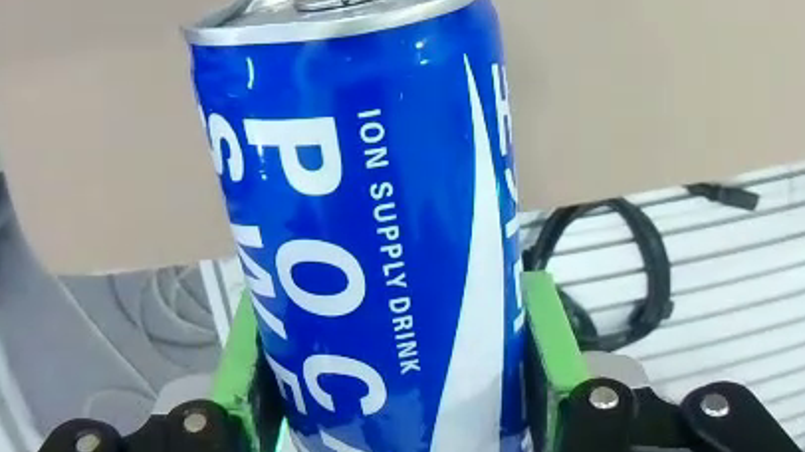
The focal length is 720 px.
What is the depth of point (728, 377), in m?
0.608
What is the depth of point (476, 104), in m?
0.102
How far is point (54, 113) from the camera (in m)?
0.440
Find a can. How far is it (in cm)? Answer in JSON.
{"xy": [349, 86], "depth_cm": 9.6}
